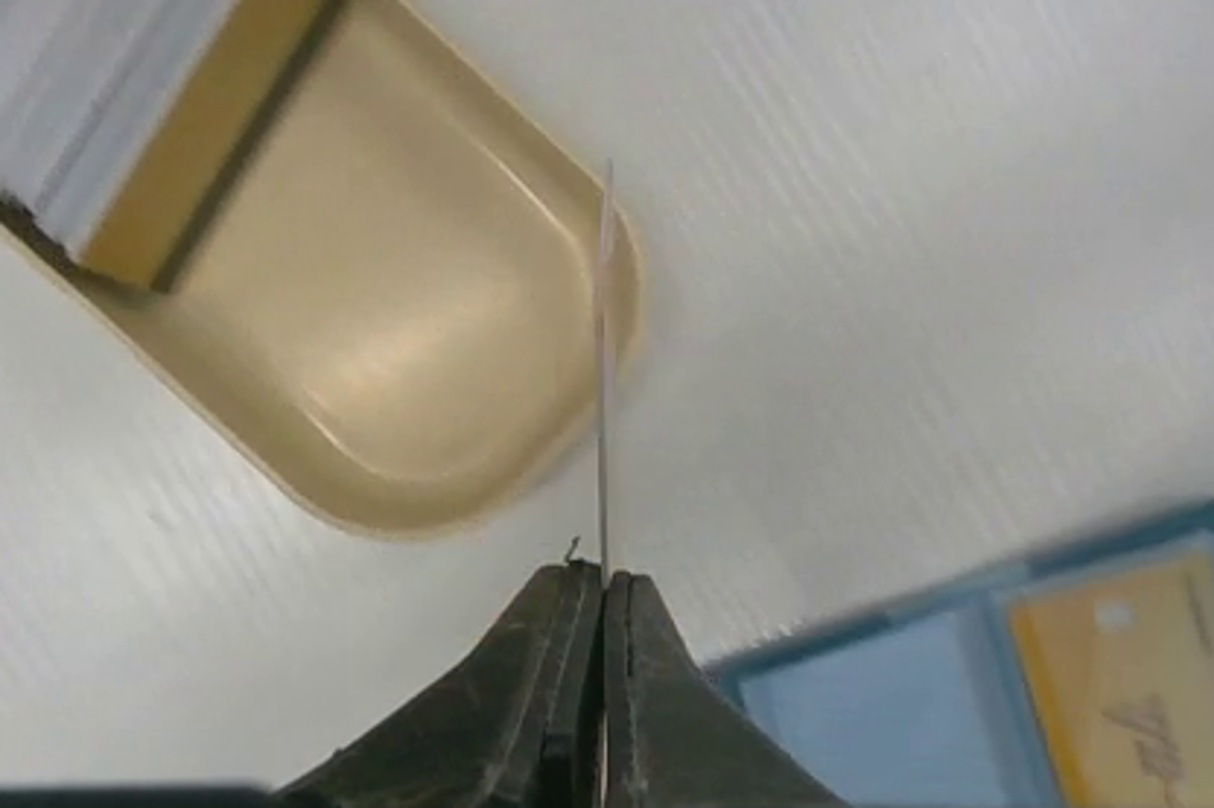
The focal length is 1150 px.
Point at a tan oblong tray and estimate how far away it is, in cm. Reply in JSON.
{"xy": [377, 310], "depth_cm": 30.6}
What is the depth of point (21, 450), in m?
0.30
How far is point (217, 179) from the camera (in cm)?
30.1
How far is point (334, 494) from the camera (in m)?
0.29
